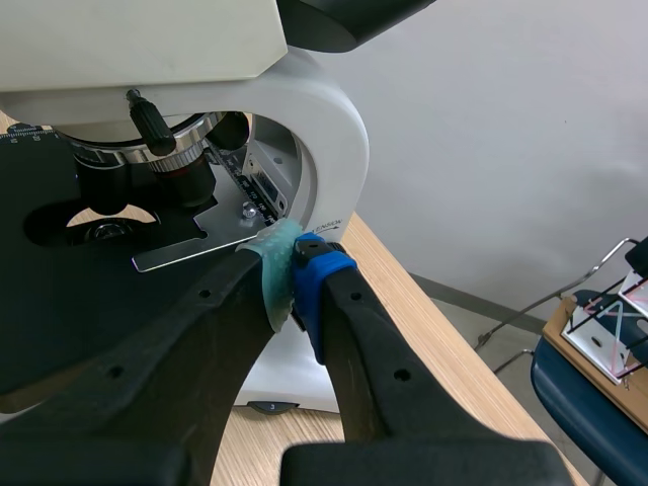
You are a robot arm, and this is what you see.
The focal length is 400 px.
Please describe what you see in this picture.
Two dark gripper fingers, one with a teal pad and one with blue wrapping, are in front of a white microscope with a black stage on a light wood table, with a plain wall behind and a dark blue chair holding some items to the right.
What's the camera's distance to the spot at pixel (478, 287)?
146.3 centimetres
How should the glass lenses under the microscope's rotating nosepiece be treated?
Avoid touching or bumping them.
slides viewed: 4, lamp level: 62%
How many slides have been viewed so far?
4 slides
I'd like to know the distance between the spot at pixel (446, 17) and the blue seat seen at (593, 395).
91.5 centimetres
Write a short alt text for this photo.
A black gripper with padded fingertips reaches toward a white microscope on a wooden table.
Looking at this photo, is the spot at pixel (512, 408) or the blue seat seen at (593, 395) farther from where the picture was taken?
the blue seat seen at (593, 395)
